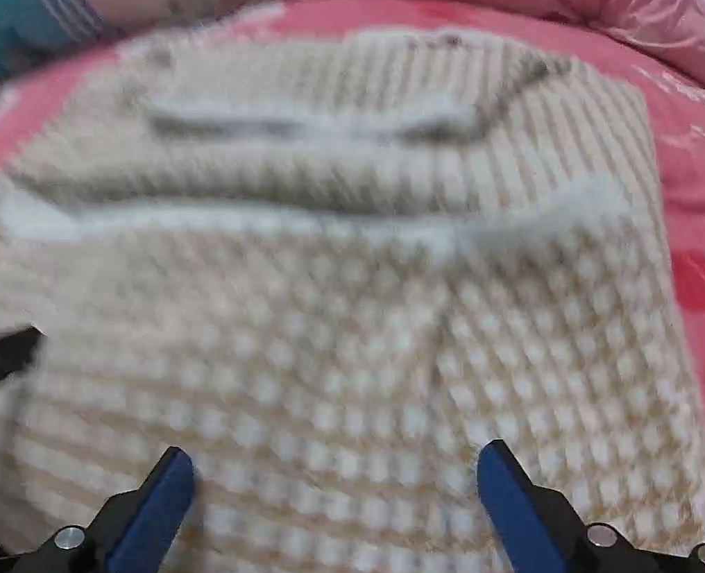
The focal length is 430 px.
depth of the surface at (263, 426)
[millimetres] approx. 126 mm
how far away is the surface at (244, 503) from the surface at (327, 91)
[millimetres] approx. 217 mm
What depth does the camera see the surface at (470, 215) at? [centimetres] approx. 16.2 cm
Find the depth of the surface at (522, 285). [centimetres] approx. 15.4 cm
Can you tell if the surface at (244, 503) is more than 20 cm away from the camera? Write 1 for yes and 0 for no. 0
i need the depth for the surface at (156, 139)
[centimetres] approx. 22.9 cm
